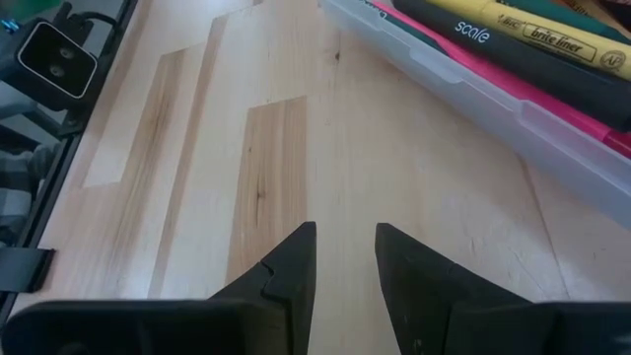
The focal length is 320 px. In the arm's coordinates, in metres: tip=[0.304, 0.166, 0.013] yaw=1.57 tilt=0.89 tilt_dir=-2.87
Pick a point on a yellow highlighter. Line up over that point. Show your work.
Yellow highlighter: at (595, 50)
Spot straight below the gripper: (362, 255)
Gap right in the image ≈ 0.089 m
Gap up in the image ≈ 0.055 m
Image right, in the arm's axes = (cos(yaw), sin(yaw)) = (cos(1.57), sin(1.57)) = (0.001, 1.000)
Image up, in the arm's axes = (-sin(yaw), cos(yaw)) = (-1.000, 0.001)
Move = gap right · image right + gap up · image up = 0.089 · (0.001, 1.000) + 0.055 · (-1.000, 0.001) = (-0.055, 0.089) m
Target = tip + move = (0.304, 0.166) + (-0.055, 0.089) = (0.249, 0.255) m
Distance to move = √((-0.055)² + 0.089²) = 0.105 m
Lined up before the move (within 0.02 m)? 0.105 ≥ 0.02, so no
